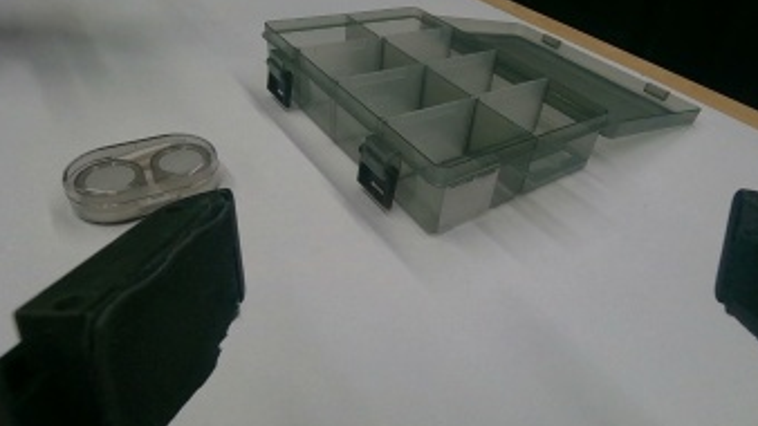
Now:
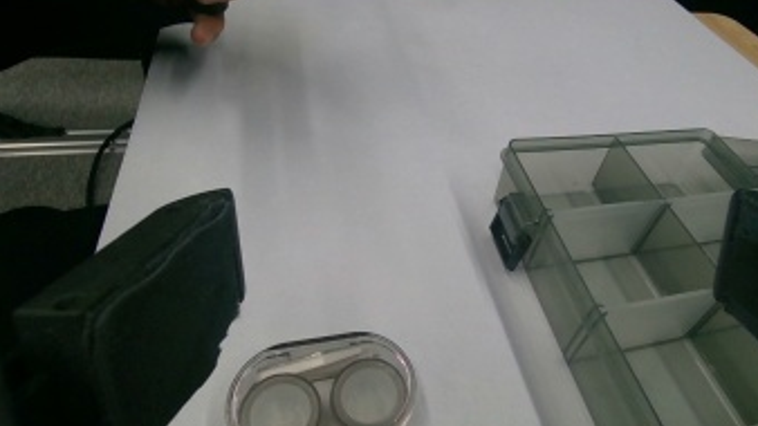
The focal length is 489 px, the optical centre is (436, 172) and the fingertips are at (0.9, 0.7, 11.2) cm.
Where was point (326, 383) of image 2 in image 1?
[145, 160]
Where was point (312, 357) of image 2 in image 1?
[131, 150]
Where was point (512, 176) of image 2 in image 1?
[272, 42]
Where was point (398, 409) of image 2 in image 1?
[204, 163]
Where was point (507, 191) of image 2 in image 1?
[270, 52]
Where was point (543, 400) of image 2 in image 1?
[320, 161]
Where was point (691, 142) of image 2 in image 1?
[409, 18]
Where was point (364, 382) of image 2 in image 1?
[176, 156]
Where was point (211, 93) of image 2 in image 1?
out of view
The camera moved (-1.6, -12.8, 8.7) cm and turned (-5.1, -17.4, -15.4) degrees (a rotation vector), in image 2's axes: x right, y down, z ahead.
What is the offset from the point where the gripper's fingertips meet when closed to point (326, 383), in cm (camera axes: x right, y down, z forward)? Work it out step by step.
Same point in image 1: (145, 160)
Lens distortion: small
Corrected for the turn = (145, 160) rotated by (5.1, 17.4, 15.4) degrees = (334, 70)
Disparity in y = 70 - 383 = -313 px
Pixels from centre = 70 - 172 = -102 px
Depth = (focal length · move down - pixels from centre · move ahead) / disparity = (489 · (-12.8) - (-102) · 8.7) / (-313) = (-6259.2 - (-887.4)) / (-313) = -5371.8 / (-313) = 17.2 cm
Right of the camera = (x - centre x) · depth / focal length = (326 - 436) · 17.2 / 489 = -3.9 cm
Down from the camera = (y - centre y) · depth / focal length = (383 - 172) · 17.2 / 489 = 7.4 cm
From the fingertips = (right, down, depth) - fingertips = (-3.9, 7.4, 17.2) - (0.9, 0.7, 11.2) = (-4.8, 6.7, 6.0) cm
If I closed now, would that point be between the fingertips? no
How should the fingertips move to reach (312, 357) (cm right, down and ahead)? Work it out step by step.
Same point in image 1: (131, 150)
Lens distortion: small
Corrected for the turn = (131, 150) rotated by (5.1, 17.4, 15.4) degrees = (325, 58)
Disparity in y = 58 - 357 = -299 px
Pixels from centre = 58 - 172 = -114 px
Depth = (focal length · move down - pixels from centre · move ahead) / disparity = (489 · (-12.8) - (-114) · 8.7) / (-299) = (-6259.2 - (-991.8)) / (-299) = -5267.4 / (-299) = 17.6 cm
Right of the camera = (x - centre x) · depth / focal length = (312 - 436) · 17.6 / 489 = -4.5 cm
Down from the camera = (y - centre y) · depth / focal length = (357 - 172) · 17.6 / 489 = 6.7 cm
From the fingertips = (right, down, depth) - fingertips = (-4.5, 6.7, 17.6) - (0.9, 0.7, 11.2) = (-5.4, 6.0, 6.4) cm
If I closed now, would that point be between the fingertips? no
